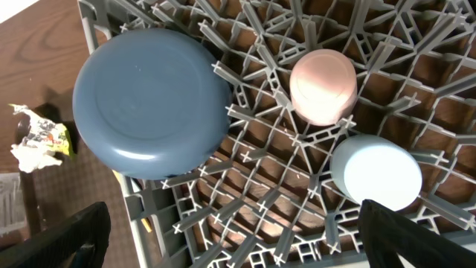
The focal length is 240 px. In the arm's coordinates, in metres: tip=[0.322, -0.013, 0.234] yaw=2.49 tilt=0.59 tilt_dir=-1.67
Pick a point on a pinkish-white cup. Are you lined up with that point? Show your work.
Pinkish-white cup: at (323, 85)
Going straight down, the gripper lands at: (296, 171)
Gap right in the image ≈ 0.034 m
Gap up in the image ≈ 0.085 m
Image right, in the arm's axes = (cos(yaw), sin(yaw)) = (cos(2.49), sin(2.49)) = (-0.795, 0.606)
Image up, in the arm's axes = (-sin(yaw), cos(yaw)) = (-0.606, -0.795)
Move = gap right × image right + gap up × image up = 0.034 × (-0.795, 0.606) + 0.085 × (-0.606, -0.795) = (-0.079, -0.047) m
New position = tip + move = (0.322, -0.013) + (-0.079, -0.047) = (0.243, -0.060) m
Length of the move = √((-0.079)² + (-0.047)²) = 0.092 m
Lined up (within 0.02 m)? 0.092 ≥ 0.02, so no
